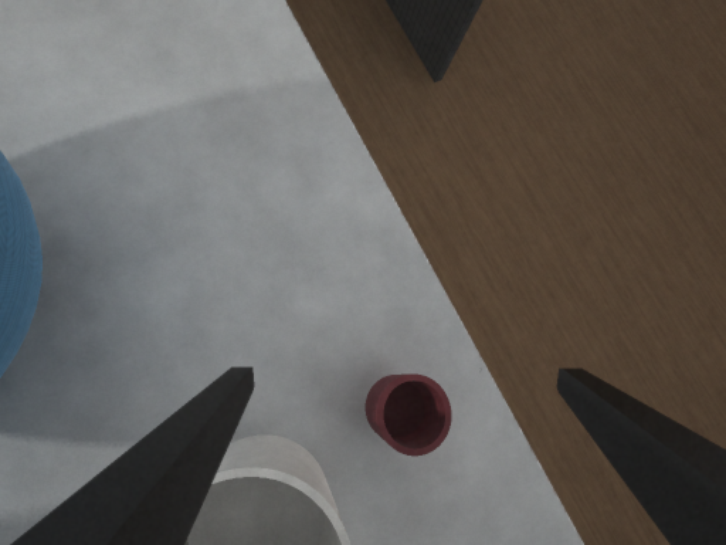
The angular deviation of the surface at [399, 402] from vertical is 90 degrees.
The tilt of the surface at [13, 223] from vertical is 6 degrees.
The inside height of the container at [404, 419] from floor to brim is 3 centimetres.
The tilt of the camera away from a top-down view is 17 degrees.
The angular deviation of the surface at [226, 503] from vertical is 90 degrees.
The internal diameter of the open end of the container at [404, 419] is 3 centimetres.
